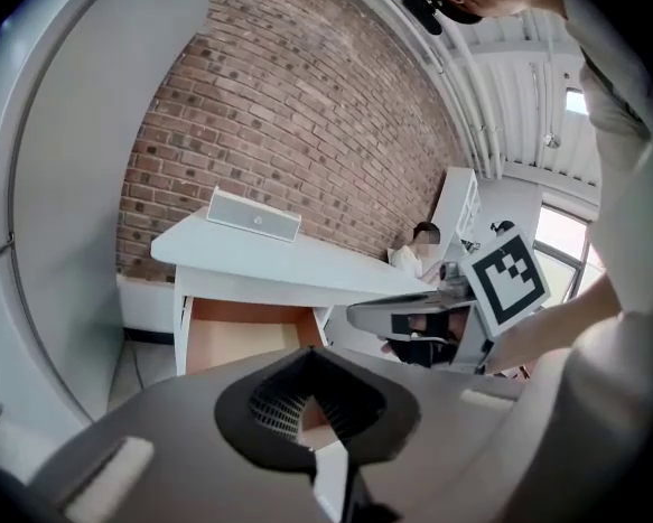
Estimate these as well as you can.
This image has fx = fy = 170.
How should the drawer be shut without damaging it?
Push its front gently and evenly.
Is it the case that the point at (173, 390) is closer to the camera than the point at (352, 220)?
Yes
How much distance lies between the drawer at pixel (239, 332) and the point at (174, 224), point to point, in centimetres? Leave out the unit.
56.9
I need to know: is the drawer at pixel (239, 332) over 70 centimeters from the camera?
No
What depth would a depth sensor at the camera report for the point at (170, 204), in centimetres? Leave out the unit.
51.0
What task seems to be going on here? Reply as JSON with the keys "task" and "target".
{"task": "opening or closing a drawer", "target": "drawer of the white furniture"}
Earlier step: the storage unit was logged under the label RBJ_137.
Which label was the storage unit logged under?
RBJ_137
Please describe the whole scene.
A white piece of furniture with an open, empty-looking drawer stands near a brick wall, with a small white and grey box on top. A black gripper part is in the foreground, and a black and white square marker is on a device at the right. Someone's arm is close to the camera, and another person is in the background near a window.
